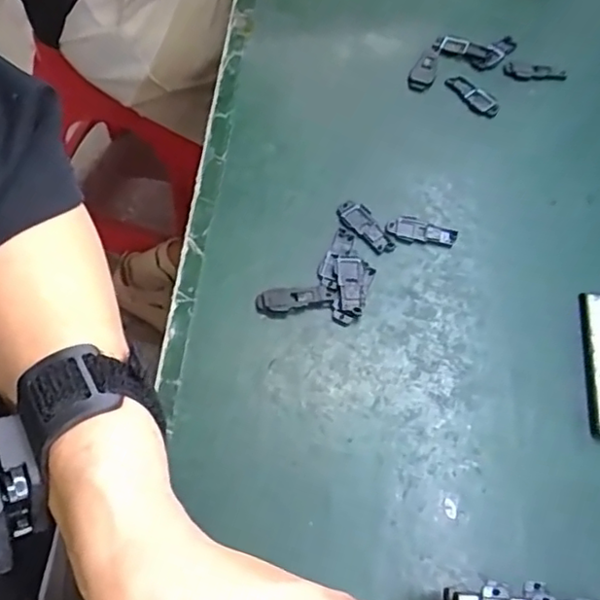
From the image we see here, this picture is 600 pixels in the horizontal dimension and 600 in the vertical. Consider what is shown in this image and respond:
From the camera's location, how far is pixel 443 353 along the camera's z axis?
0.339 metres

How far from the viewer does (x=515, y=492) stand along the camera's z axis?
12.08 inches

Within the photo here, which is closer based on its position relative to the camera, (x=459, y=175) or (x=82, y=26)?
(x=459, y=175)

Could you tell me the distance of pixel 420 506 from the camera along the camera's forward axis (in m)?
0.301

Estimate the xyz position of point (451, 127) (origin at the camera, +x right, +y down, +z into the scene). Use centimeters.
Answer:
(9.8, -11.2, 42.0)

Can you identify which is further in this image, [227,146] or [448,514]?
[227,146]

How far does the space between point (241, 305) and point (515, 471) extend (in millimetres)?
159

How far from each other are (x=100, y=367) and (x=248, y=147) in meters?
0.208

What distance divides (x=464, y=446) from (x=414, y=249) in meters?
0.115

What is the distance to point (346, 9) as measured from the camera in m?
0.460

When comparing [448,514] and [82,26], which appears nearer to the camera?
[448,514]

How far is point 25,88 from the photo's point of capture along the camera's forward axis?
0.291m

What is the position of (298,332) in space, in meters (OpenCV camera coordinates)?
(-0.001, 0.017, 0.335)

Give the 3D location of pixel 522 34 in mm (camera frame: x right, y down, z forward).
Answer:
(155, -186, 456)

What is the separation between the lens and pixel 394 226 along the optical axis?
37.1 cm

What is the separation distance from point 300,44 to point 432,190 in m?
0.152

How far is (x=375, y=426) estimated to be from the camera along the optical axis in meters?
0.317

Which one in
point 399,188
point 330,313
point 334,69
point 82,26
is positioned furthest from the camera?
point 82,26

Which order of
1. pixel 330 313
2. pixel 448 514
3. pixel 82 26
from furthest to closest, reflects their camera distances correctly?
pixel 82 26, pixel 330 313, pixel 448 514

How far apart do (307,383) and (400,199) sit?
0.426 ft

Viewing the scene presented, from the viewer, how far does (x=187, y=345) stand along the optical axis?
32.5cm

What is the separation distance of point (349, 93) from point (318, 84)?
0.022 metres

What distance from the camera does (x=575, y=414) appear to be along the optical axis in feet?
1.075
